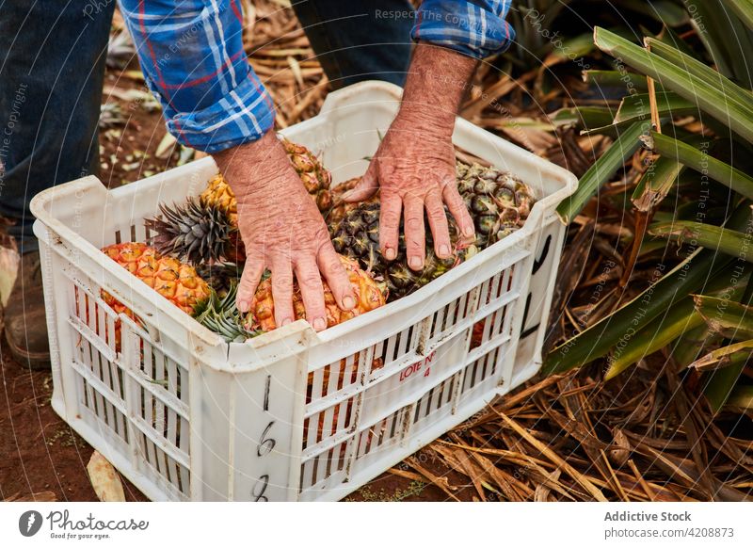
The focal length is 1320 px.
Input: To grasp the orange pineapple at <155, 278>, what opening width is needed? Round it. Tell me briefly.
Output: I'd estimate 12 cm.
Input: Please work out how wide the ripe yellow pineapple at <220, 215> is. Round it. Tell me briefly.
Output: Looks like 10 cm.
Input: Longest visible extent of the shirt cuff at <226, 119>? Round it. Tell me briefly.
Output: 11 cm end to end.
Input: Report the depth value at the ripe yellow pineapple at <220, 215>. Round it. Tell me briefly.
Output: Roughly 163 cm.
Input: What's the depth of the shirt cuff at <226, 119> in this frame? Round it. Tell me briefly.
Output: Its depth is about 142 cm.
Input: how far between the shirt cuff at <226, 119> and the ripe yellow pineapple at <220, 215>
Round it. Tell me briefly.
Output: roughly 23 cm
